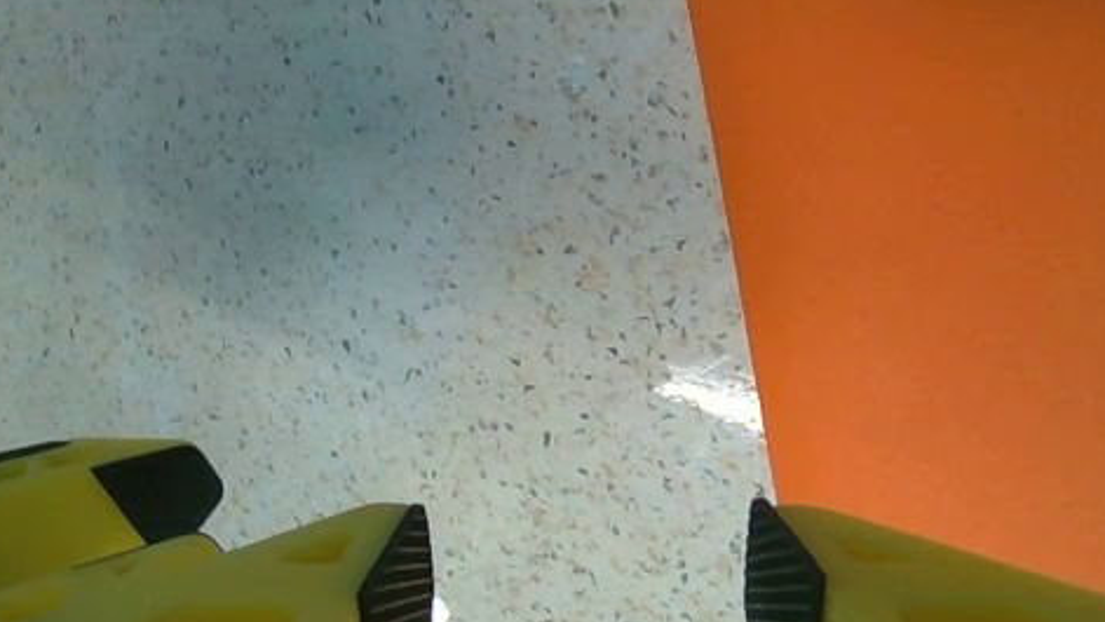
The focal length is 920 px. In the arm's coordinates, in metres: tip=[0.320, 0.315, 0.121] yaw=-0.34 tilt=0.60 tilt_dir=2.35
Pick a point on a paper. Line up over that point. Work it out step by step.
Paper: pixel (1005, 247)
Where the gripper would land: (879, 276)
Offset right in the picture ≈ 0.023 m
Offset up in the picture ≈ 0.008 m
Picture right, in the arm's axes = (cos(yaw), sin(yaw)) = (cos(-0.34), sin(-0.34)) = (0.943, -0.333)
Picture up, in the arm's axes = (-sin(yaw), cos(yaw)) = (0.333, 0.943)
Move = offset right * picture right + offset up * picture up = 0.023 * (0.943, -0.333) + 0.008 * (0.333, 0.943) = (0.024, 0.000) m
Goal = tip + move = (0.320, 0.315) + (0.024, 0.000) = (0.344, 0.315) m
Length of the move = sqrt(0.024^2 + 0.000^2) = 0.024 m
Already lined up (within 0.02 m)? 0.024 >= 0.02, so no
